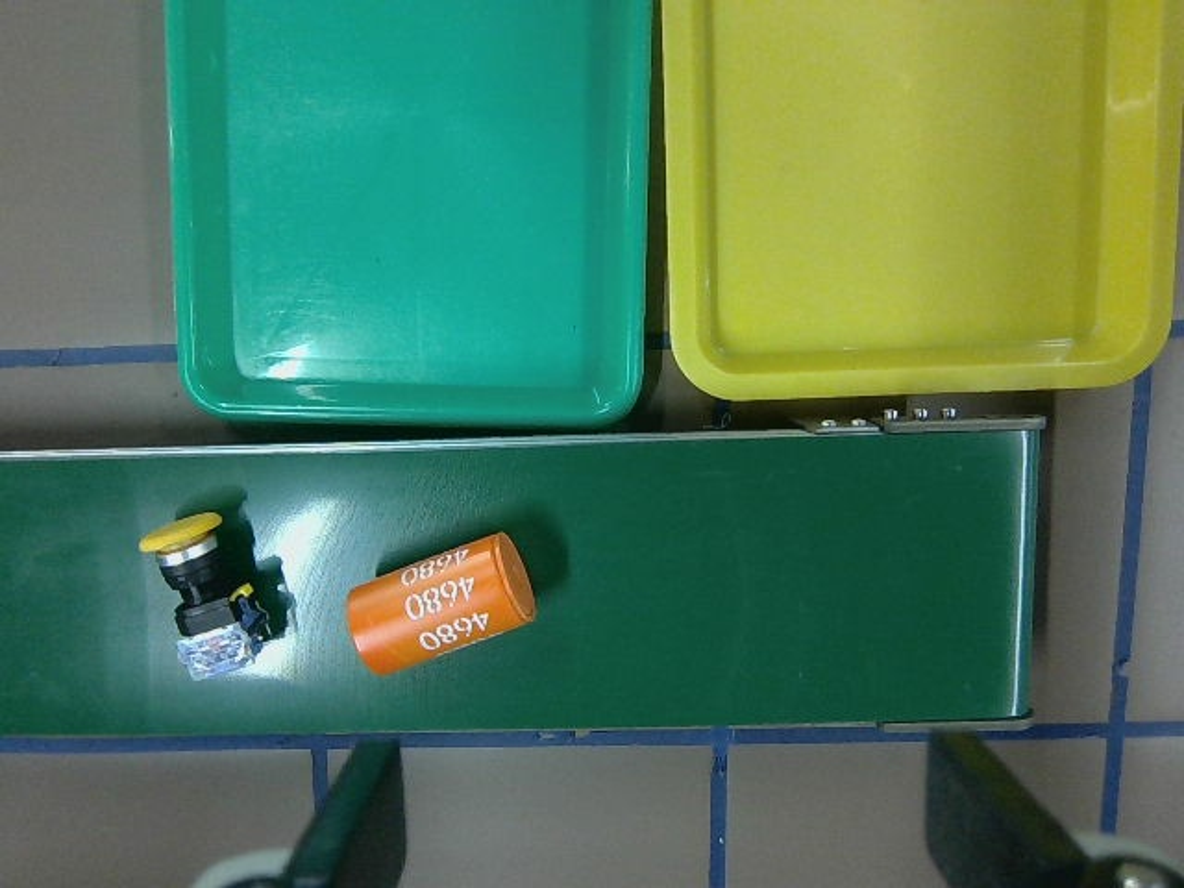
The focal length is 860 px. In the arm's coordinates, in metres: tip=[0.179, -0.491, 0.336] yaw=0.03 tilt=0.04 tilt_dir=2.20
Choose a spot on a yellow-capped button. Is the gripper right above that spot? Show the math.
Yellow-capped button: at (178, 535)
Where the gripper would land: (633, 516)
Offset right in the image ~ -0.220 m
Offset up in the image ~ -0.001 m
Image right, in the arm's axes = (cos(yaw), sin(yaw)) = (cos(0.03), sin(0.03)) = (1.000, 0.030)
Image up, in the arm's axes = (-sin(yaw), cos(yaw)) = (-0.030, 1.000)
Move = offset right * image right + offset up * image up = -0.220 * (1.000, 0.030) + (-0.001) * (-0.030, 1.000) = (-0.220, -0.008) m
Target = tip + move = (0.179, -0.491) + (-0.220, -0.008) = (-0.041, -0.499) m
Length of the move = sqrt((-0.220)**2 + (-0.008)**2) = 0.220 m
Lined up (within 0.02 m)? 0.220 >= 0.02, so no
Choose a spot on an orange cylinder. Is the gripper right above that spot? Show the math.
Orange cylinder: at (454, 600)
Where the gripper would land: (633, 516)
Offset right in the image ~ -0.085 m
Offset up in the image ~ -0.033 m
Image right, in the arm's axes = (cos(yaw), sin(yaw)) = (cos(0.03), sin(0.03)) = (1.000, 0.030)
Image up, in the arm's axes = (-sin(yaw), cos(yaw)) = (-0.030, 1.000)
Move = offset right * image right + offset up * image up = -0.085 * (1.000, 0.030) + (-0.033) * (-0.030, 1.000) = (-0.084, -0.036) m
Target = tip + move = (0.179, -0.491) + (-0.084, -0.036) = (0.095, -0.527) m
Length of the move = sqrt((-0.084)**2 + (-0.036)**2) = 0.091 m
Lined up (within 0.02 m)? 0.091 >= 0.02, so no
